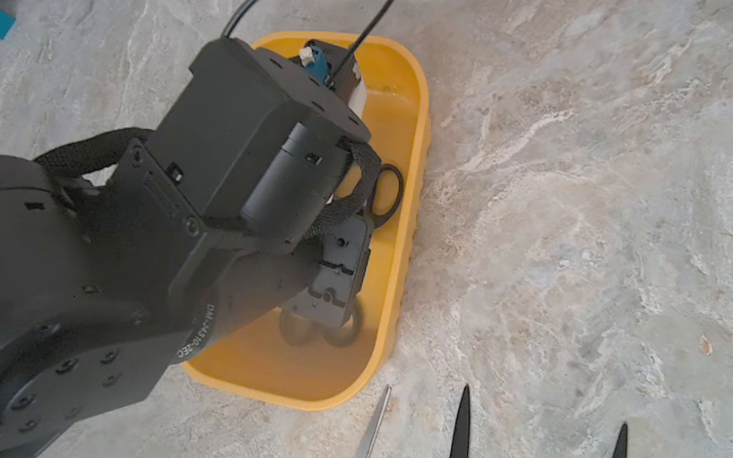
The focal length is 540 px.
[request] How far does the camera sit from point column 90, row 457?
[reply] around 49.9 cm
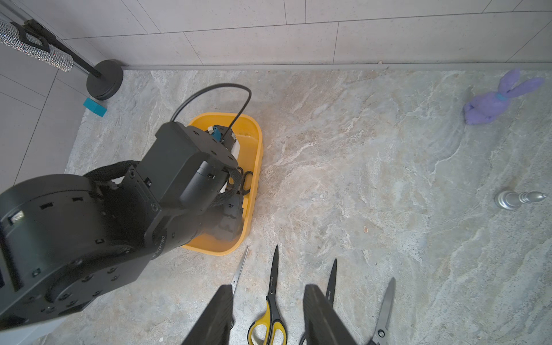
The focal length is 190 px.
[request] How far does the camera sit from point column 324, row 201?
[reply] around 37.5 cm
